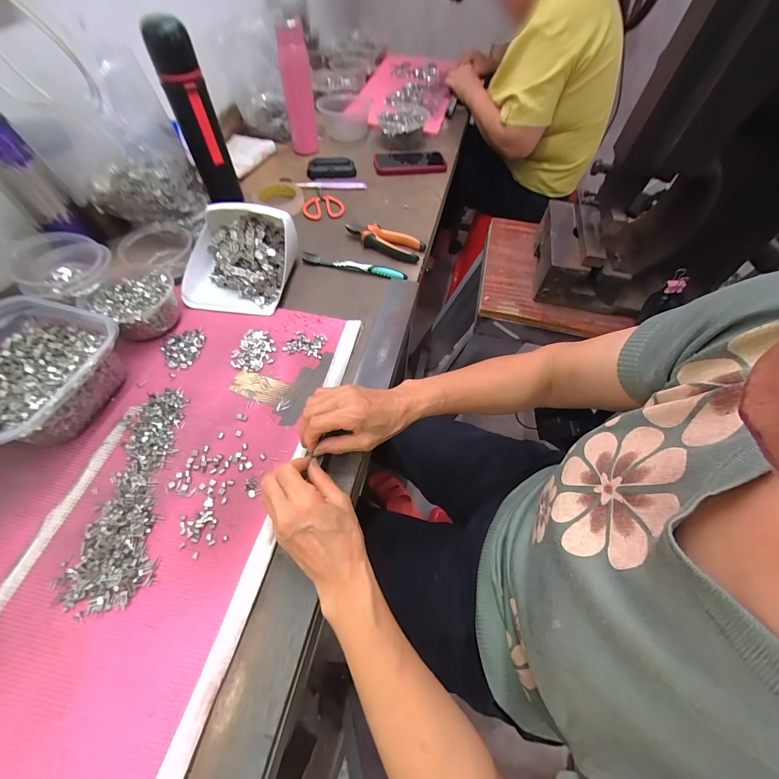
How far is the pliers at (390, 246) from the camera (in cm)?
60.8
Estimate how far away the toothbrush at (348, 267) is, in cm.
57.8
